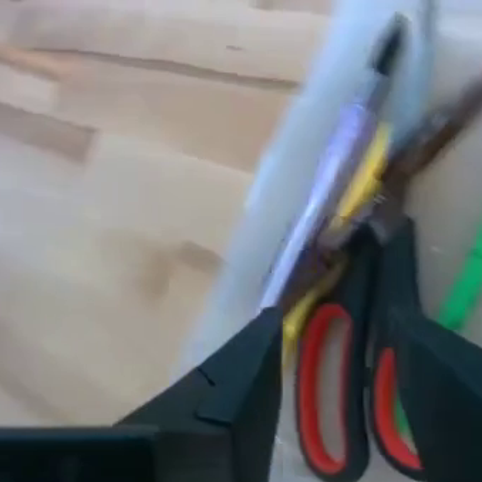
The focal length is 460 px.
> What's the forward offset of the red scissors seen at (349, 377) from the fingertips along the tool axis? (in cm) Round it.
5 centimetres along the approach axis.
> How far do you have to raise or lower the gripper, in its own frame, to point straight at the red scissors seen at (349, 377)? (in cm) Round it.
It's 4 centimetres down in the gripper's frame.
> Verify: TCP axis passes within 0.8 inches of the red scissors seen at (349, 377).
No
